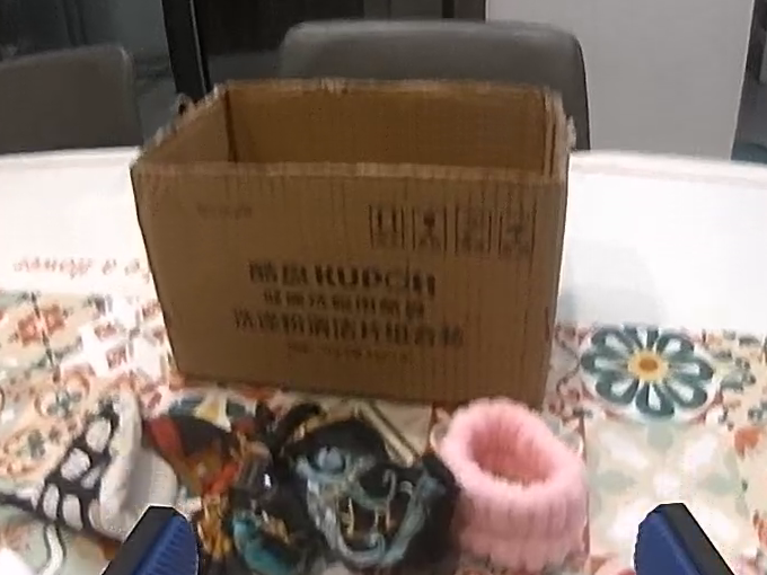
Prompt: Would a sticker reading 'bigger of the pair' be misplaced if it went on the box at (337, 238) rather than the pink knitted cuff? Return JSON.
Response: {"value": "no"}

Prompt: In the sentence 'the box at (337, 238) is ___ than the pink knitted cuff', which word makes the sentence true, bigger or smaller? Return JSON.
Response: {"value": "bigger"}

